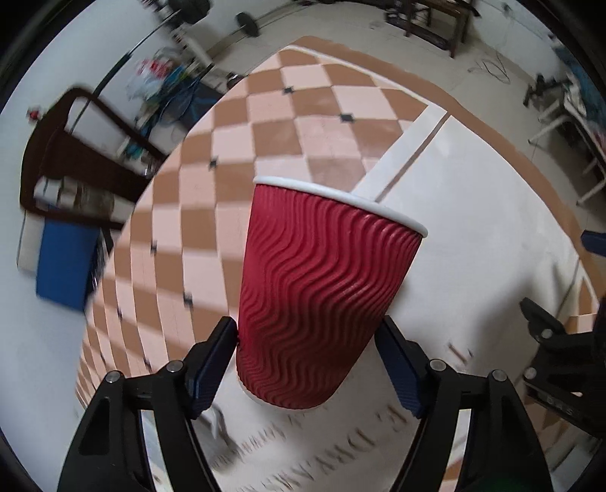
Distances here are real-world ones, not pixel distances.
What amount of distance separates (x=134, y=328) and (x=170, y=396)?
0.29 m

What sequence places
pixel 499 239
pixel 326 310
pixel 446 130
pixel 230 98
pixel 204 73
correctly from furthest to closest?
pixel 204 73 → pixel 230 98 → pixel 446 130 → pixel 499 239 → pixel 326 310

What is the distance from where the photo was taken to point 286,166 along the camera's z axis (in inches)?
8.58

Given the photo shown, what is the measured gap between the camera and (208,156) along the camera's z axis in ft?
0.81

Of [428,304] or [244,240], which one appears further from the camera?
[244,240]

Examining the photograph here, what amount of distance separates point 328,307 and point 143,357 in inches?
12.27

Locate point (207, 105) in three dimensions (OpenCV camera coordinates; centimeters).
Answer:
(-55.2, -85.5, 102.7)

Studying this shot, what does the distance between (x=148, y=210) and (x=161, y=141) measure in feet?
4.62

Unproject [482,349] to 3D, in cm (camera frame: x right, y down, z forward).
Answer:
(16.4, 8.6, 15.3)

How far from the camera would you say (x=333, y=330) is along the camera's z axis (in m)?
0.09

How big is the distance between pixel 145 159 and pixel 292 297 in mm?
1701

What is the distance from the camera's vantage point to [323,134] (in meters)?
0.21

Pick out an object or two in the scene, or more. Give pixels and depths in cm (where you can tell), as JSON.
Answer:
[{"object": "dark chair", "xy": [75, 151]}, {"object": "red ribbed paper cup", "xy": [322, 287], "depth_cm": 7.9}]

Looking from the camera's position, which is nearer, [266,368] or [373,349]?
[266,368]

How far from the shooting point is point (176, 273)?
0.24 m

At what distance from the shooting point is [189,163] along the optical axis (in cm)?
25.2

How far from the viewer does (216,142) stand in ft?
0.81

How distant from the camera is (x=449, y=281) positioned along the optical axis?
17.1 centimetres
